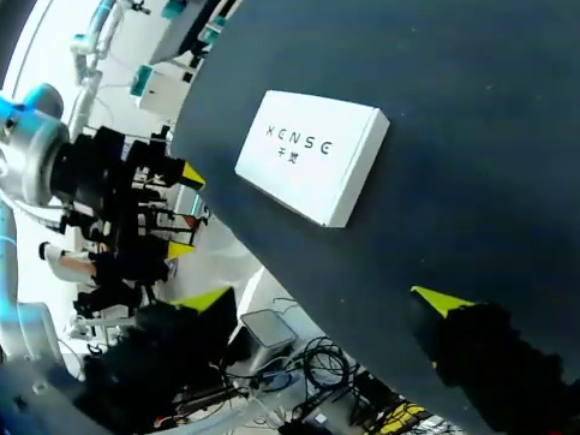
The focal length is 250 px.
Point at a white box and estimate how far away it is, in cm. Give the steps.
Pixel: (310, 148)
Endpoints: (285, 206), (331, 100)
Apparent size = sqrt((331 - 285)**2 + (206 - 100)**2) = 116 px
Real size ~ 14.7 cm
Depth = focal length * real size / apparent size = 250 * 14.7 / 116 = 31.7 cm
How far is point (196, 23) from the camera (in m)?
0.976
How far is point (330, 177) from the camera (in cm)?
28.4
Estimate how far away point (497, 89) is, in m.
0.215
